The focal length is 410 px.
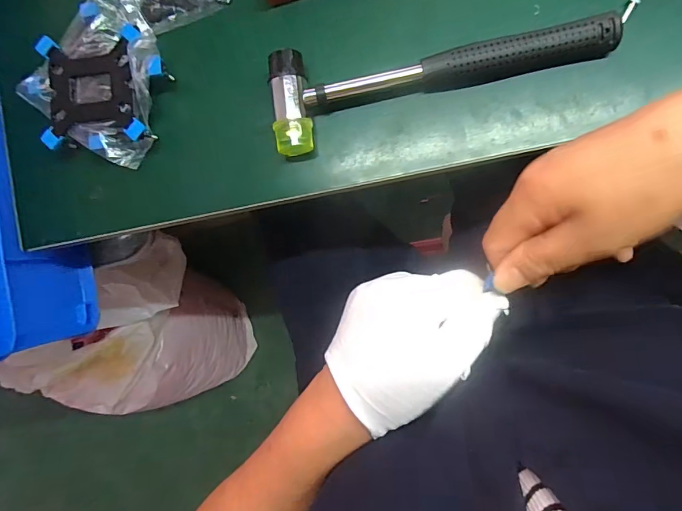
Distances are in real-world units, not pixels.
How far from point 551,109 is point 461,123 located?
62 mm

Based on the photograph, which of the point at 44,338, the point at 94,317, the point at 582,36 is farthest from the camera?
the point at 94,317

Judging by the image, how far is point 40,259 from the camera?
1.248 ft

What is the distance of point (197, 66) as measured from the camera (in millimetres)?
345

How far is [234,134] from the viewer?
0.387 meters

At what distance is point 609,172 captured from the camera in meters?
0.194

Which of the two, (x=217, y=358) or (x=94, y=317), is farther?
(x=217, y=358)

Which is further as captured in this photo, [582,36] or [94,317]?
[94,317]

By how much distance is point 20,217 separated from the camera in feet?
1.214

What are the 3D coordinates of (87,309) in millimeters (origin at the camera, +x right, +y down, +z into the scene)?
(-267, 57, 437)

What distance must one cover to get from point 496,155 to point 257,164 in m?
0.224

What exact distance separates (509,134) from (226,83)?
0.788 feet

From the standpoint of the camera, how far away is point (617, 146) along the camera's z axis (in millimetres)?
195

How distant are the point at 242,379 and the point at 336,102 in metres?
0.989

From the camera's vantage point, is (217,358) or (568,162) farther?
(217,358)

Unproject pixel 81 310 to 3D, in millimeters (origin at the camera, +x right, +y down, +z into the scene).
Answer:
(-267, 57, 429)

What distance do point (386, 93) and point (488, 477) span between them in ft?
0.821

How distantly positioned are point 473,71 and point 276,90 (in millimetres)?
140

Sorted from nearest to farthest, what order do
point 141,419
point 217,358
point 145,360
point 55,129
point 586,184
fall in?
point 586,184 → point 55,129 → point 145,360 → point 217,358 → point 141,419

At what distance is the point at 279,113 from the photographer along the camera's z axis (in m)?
0.301

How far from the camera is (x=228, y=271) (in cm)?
107.9

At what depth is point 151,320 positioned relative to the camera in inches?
30.80

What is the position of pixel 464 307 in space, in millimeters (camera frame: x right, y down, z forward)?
(76, 32, 257)
